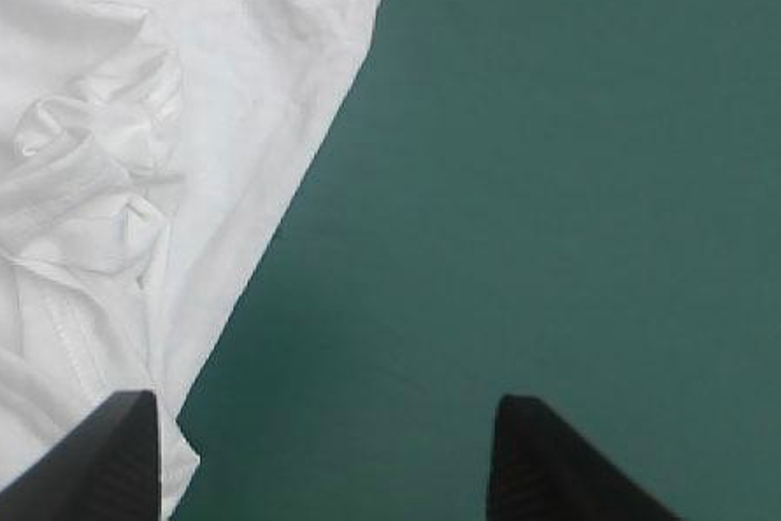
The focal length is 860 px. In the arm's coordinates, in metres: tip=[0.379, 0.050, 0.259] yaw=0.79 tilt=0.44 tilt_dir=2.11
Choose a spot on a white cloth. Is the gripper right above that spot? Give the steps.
White cloth: pixel (28, 176)
Going straight down, the gripper lands at: (258, 352)
Offset right in the picture ~ -0.069 m
Offset up in the picture ~ 0.053 m
Picture right, in the arm's axes = (cos(yaw), sin(yaw)) = (cos(0.79), sin(0.79)) = (0.704, 0.710)
Picture up, in the arm's axes = (-sin(yaw), cos(yaw)) = (-0.710, 0.704)
Move = offset right * picture right + offset up * picture up = -0.069 * (0.704, 0.710) + 0.053 * (-0.710, 0.704) = (-0.086, -0.012) m
Target = tip + move = (0.379, 0.050) + (-0.086, -0.012) = (0.293, 0.038) m
Distance to move = sqrt((-0.086)**2 + (-0.012)**2) = 0.087 m
Lined up (within 0.02 m)? 0.087 >= 0.02, so no
